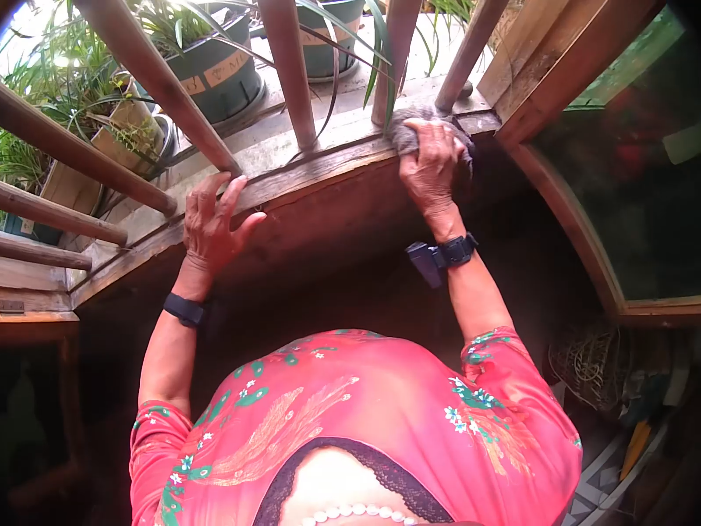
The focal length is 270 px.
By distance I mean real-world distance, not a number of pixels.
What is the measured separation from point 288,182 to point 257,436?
30.5 cm

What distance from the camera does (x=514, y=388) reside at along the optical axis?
202 mm

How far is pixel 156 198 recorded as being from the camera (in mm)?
289

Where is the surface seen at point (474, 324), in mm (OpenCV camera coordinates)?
(176, 86, 346)

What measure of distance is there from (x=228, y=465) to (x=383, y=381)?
0.153m

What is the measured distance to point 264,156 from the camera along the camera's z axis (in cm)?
34.7

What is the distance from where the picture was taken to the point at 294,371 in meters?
0.245

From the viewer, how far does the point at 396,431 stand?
17.0 cm

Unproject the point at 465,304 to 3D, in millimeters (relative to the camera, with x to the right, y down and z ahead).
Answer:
(162, 58, 352)

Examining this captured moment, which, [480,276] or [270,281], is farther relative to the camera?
[270,281]

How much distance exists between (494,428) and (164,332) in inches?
15.24

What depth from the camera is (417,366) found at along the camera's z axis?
0.238 meters

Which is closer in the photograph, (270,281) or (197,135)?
(197,135)

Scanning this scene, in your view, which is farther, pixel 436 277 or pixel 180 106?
pixel 436 277

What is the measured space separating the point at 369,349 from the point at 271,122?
380mm

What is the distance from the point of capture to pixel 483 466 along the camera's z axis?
5.22 inches

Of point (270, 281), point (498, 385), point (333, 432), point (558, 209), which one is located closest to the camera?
point (333, 432)

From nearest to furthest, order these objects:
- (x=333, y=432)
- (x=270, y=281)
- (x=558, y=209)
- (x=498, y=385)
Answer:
(x=333, y=432), (x=498, y=385), (x=558, y=209), (x=270, y=281)

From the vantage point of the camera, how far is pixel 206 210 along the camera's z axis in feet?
0.936

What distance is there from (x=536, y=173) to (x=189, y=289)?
1.788ft

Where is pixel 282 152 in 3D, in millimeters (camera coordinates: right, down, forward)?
(-94, -156, 349)

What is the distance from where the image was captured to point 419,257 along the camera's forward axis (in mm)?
370

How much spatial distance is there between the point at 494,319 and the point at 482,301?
0.034m
